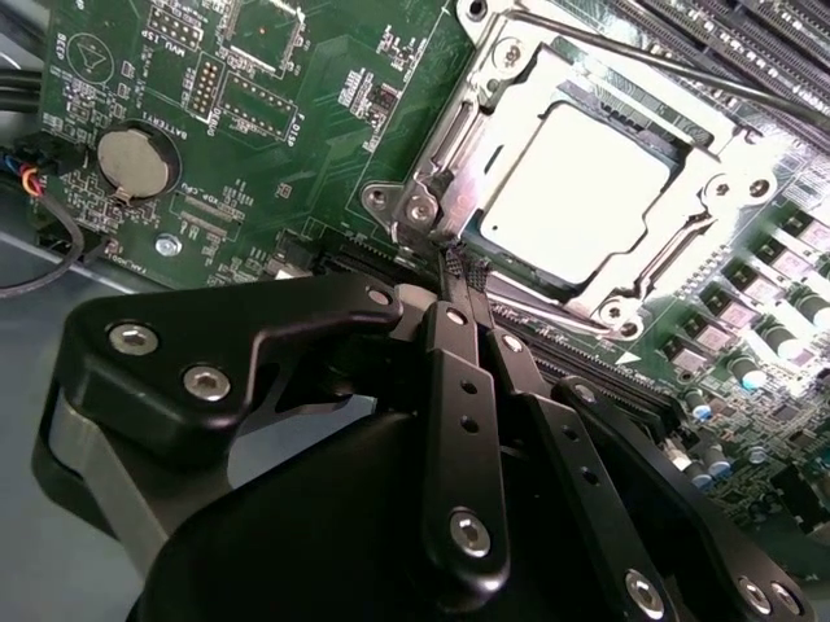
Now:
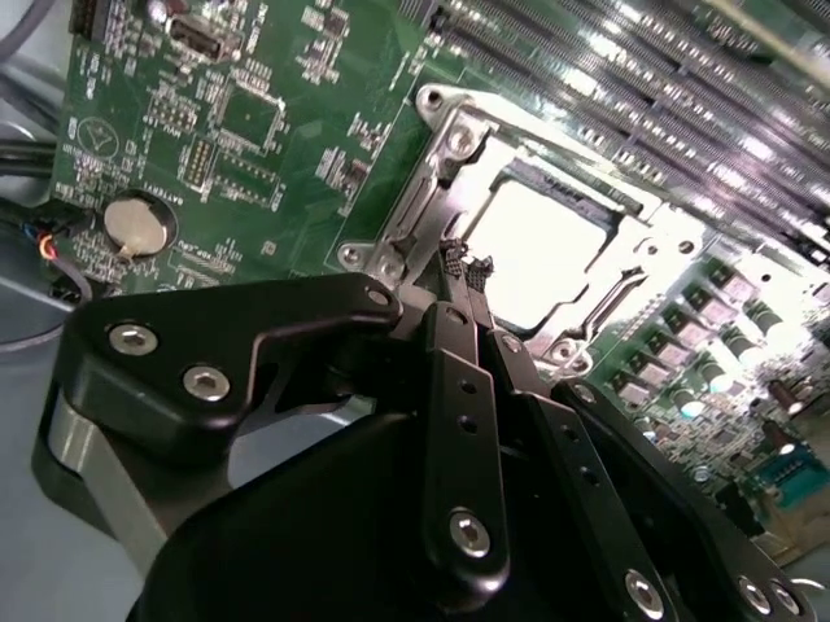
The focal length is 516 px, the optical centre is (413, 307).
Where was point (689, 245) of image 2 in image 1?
[763, 185]
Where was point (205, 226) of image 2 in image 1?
[212, 164]
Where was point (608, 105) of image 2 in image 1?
[681, 13]
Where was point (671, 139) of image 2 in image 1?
[750, 55]
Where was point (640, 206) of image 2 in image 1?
[710, 138]
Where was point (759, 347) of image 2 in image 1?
out of view
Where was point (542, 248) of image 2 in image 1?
[597, 186]
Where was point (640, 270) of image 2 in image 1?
[705, 215]
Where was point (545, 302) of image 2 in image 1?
[596, 253]
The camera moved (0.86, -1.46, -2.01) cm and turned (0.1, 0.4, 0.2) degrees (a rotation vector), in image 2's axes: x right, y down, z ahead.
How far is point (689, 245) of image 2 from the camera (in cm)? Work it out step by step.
Match in image 1: (763, 185)
Lens distortion: small
Without the rotation = (763, 185) rotated by (-0.1, -0.4, -0.2) degrees = (757, 185)
Parallax in x = 757 - 689 = 68 px
Pixels from centre = 757 - 413 = 344 px
Depth = (focal length × move right - pixels from centre × move ahead) / parallax = (516 × 0.86 - 344 × (-2.01)) / 68 = (443.76 - (-691.44)) / 68 = 1135.2 / 68 = 16.7 cm
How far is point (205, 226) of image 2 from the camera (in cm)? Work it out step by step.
Match in image 1: (212, 164)
Lens distortion: small
Without the rotation = (212, 164) rotated by (-0.1, -0.4, -0.2) degrees = (207, 165)
Parallax in y = 165 - 226 = -61 px
Pixels from centre = 165 - 307 = -142 px
Depth = (focal length × move down - pixels from centre × move ahead) / parallax = (516 × (-1.46) - (-142) × (-2.01)) / (-61) = (-753.36 - 285.42) / (-61) = -1038.78 / (-61) = 17.0 cm
